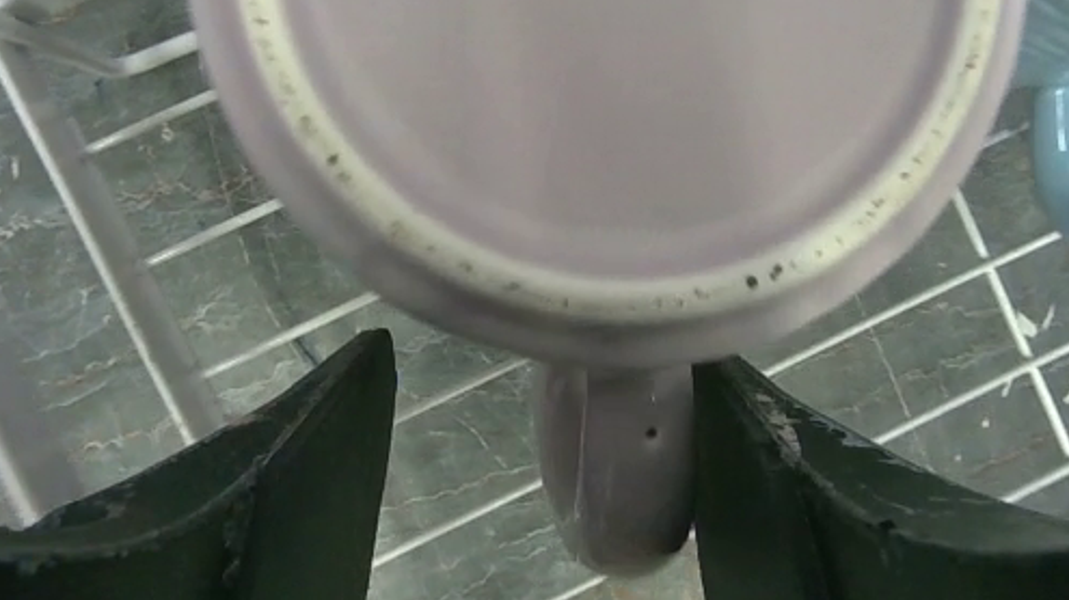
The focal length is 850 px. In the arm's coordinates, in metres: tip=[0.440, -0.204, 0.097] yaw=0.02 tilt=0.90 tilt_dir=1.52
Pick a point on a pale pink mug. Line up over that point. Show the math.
Pale pink mug: pixel (599, 5)
Going straight down, the gripper lands at: (533, 348)
Error right in the picture ≈ 0.005 m
Error up in the picture ≈ 0.046 m
Picture right, in the arm's axes = (cos(yaw), sin(yaw)) = (cos(0.02), sin(0.02)) = (1.000, 0.020)
Picture up, in the arm's axes = (-sin(yaw), cos(yaw)) = (-0.020, 1.000)
Move = error right × picture right + error up × picture up = 0.005 × (1.000, 0.020) + 0.046 × (-0.020, 1.000) = (0.004, 0.046) m
Target = tip + move = (0.440, -0.204) + (0.004, 0.046) = (0.444, -0.158) m
Length of the move = √(0.004² + 0.046²) = 0.046 m
Lined up before moving (within 0.02 m)? 0.046 ≥ 0.02, so no
